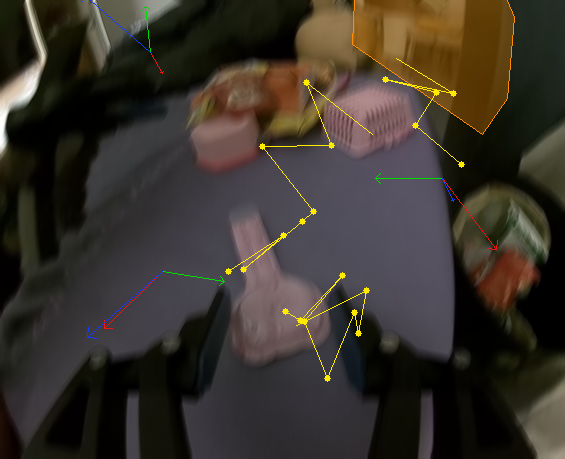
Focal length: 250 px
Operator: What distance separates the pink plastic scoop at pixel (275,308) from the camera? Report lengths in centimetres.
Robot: 12.3 centimeters
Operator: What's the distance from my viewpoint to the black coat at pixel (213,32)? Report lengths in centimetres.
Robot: 47.4 centimeters
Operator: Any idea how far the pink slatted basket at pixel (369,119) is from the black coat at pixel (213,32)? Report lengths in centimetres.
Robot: 54.6 centimeters
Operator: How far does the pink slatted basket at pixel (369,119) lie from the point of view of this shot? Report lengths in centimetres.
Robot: 18.7 centimeters
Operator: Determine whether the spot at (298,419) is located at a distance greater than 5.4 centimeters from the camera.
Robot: yes
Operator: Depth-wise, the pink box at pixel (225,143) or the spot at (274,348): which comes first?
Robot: the spot at (274,348)
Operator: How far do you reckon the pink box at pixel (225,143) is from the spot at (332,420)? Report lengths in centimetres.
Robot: 21.3 centimeters
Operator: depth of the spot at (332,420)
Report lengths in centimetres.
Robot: 9.1 centimeters
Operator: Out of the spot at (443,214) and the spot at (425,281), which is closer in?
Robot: the spot at (425,281)
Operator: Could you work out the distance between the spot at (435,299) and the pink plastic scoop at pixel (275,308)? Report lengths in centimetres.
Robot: 8.7 centimeters
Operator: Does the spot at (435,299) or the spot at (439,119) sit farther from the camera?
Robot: the spot at (439,119)
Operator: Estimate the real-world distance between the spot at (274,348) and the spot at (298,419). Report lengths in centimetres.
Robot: 3.8 centimeters
